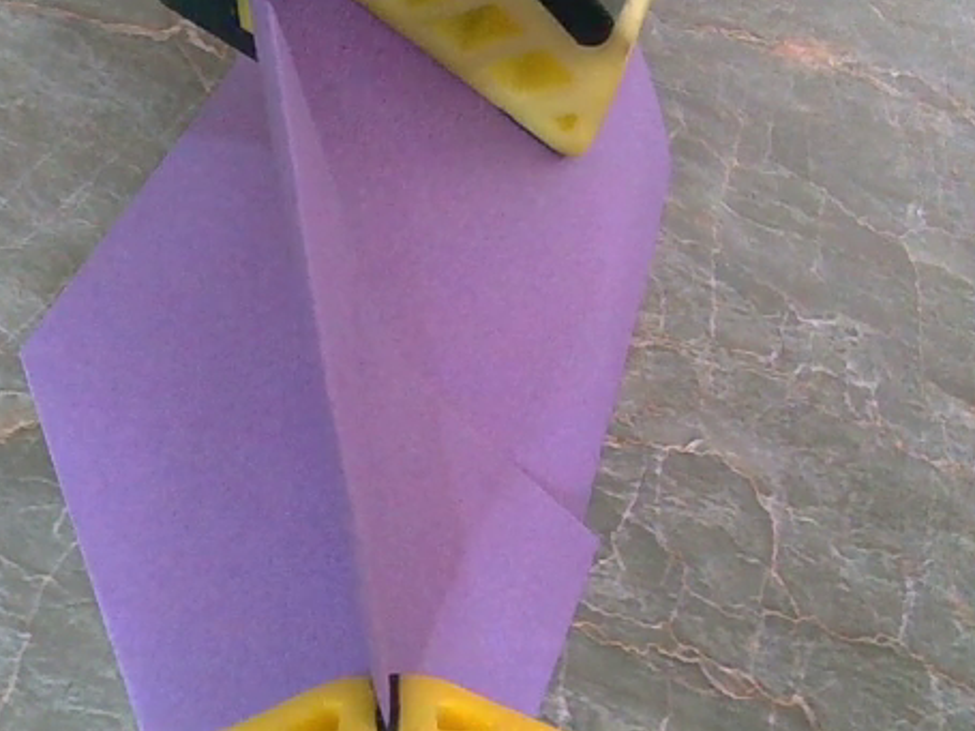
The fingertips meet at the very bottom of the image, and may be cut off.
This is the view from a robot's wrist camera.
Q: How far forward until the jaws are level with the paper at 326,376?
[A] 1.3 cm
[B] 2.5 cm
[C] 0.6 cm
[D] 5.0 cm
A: D
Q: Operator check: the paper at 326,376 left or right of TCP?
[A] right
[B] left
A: B
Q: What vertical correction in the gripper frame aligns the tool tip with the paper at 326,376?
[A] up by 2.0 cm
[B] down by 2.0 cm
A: A
